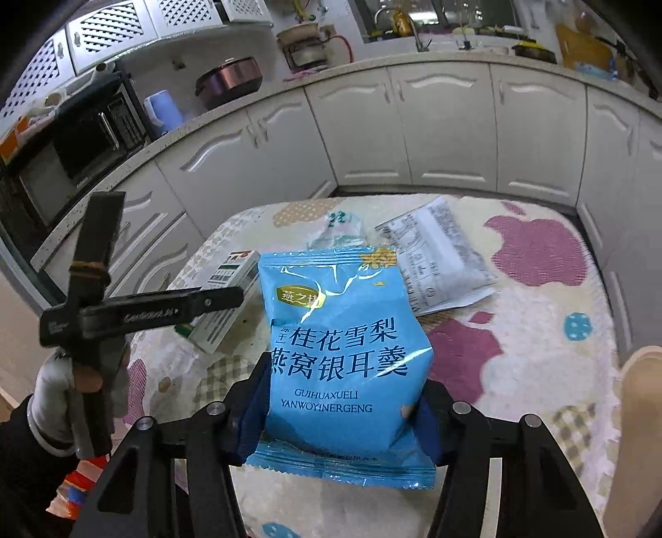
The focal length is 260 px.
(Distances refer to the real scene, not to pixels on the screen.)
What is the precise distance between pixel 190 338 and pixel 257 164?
0.943m

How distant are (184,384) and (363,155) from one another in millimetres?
1356

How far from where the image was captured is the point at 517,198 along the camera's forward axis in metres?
0.970

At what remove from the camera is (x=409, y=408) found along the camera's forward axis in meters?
0.082

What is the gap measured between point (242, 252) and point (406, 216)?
0.162 meters

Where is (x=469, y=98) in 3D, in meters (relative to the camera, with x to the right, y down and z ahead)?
(0.581, -0.833, 0.731)

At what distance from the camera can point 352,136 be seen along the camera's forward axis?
1.159 meters

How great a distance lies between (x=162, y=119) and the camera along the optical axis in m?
0.701

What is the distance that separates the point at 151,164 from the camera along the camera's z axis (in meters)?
0.551

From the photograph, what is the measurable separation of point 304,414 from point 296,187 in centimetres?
122.5

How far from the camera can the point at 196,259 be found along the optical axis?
39.2 cm

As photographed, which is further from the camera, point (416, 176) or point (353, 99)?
point (416, 176)

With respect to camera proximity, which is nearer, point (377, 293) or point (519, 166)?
point (377, 293)

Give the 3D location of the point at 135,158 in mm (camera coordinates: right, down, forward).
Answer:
(-565, -386, 487)

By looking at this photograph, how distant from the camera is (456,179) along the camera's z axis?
1.086 metres

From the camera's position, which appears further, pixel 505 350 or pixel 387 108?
pixel 387 108

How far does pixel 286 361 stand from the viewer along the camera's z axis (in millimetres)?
99

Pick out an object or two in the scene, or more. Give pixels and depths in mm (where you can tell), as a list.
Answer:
- crumpled clear wrapper (339, 231)
- blue snack packet (343, 347): 99 mm
- grey-white wrapper (434, 256): 191 mm
- pot (231, 79)
- microwave (79, 144)
